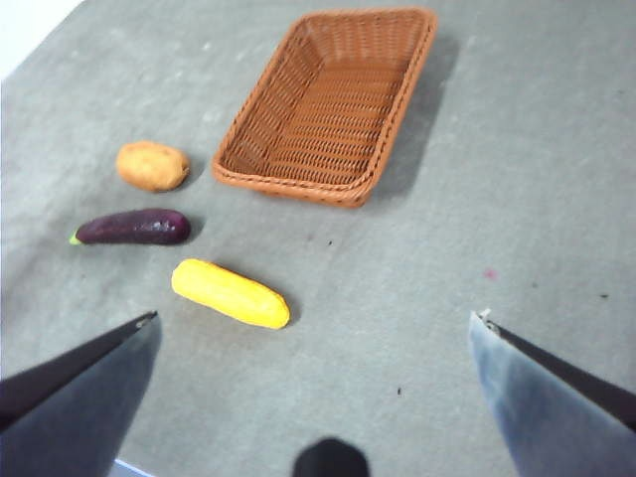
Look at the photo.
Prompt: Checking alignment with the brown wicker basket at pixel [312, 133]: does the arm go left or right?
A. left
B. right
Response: A

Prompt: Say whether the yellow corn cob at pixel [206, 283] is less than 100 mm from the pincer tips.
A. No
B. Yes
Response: A

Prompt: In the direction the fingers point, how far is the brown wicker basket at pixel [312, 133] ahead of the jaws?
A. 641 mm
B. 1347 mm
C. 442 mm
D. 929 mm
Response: C

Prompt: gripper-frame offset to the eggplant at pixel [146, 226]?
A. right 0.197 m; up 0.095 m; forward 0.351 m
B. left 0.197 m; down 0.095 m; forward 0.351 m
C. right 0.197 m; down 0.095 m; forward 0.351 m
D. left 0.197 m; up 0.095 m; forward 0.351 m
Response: B

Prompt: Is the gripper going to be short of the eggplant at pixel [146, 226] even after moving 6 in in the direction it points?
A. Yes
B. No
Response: A

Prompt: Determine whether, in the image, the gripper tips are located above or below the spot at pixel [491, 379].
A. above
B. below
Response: A

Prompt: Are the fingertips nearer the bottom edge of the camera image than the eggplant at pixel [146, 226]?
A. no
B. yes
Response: B

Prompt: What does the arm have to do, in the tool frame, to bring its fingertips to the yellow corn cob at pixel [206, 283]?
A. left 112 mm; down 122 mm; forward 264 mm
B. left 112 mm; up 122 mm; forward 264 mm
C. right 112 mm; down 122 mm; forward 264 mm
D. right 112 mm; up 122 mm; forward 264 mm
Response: A

